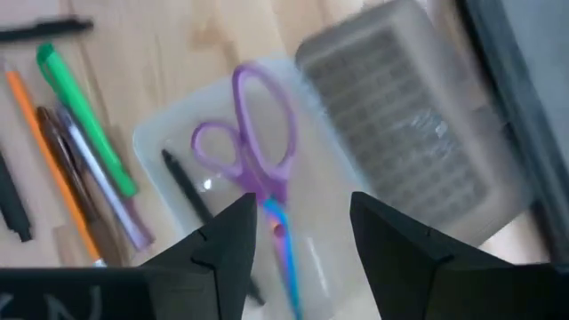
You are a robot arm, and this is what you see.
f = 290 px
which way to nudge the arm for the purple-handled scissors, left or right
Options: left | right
left

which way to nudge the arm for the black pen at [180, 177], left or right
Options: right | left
left

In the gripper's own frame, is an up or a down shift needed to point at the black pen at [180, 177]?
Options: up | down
down

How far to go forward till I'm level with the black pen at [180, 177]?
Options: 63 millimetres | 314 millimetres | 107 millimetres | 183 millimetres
107 millimetres

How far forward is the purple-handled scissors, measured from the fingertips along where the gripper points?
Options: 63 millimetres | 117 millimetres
117 millimetres

